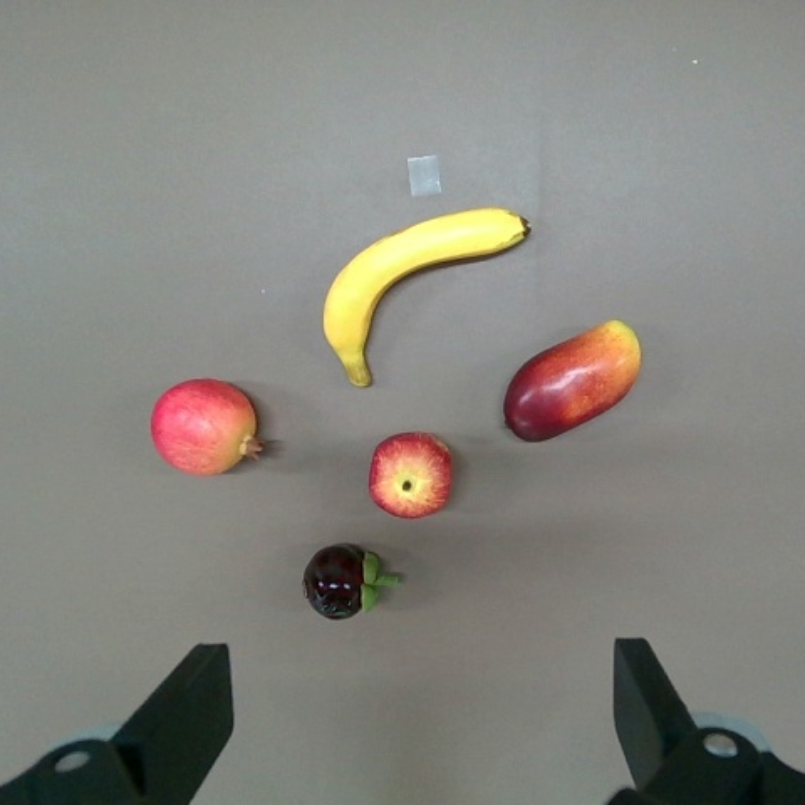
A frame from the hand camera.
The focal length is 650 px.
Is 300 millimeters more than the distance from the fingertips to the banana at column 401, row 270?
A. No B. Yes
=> A.
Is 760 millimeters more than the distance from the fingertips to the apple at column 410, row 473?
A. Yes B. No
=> A.
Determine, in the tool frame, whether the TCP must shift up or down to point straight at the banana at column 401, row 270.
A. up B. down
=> A.
